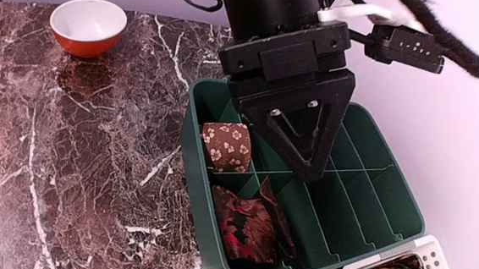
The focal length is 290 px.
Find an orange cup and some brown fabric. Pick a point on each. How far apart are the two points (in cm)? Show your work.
Orange cup: pixel (87, 25), depth ≈ 36.6 cm
Brown fabric: pixel (228, 146), depth ≈ 29.7 cm
Gap across the image ≈ 30.2 cm
Depth gap = 36.6 - 29.7 = 6.9 cm
Straight-line distance = √(gap across the image² + depth gap²) = √(30.2² + 6.9²) = 31.0 cm
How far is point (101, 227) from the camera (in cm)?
25.6
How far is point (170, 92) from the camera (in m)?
0.405
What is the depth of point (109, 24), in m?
0.373
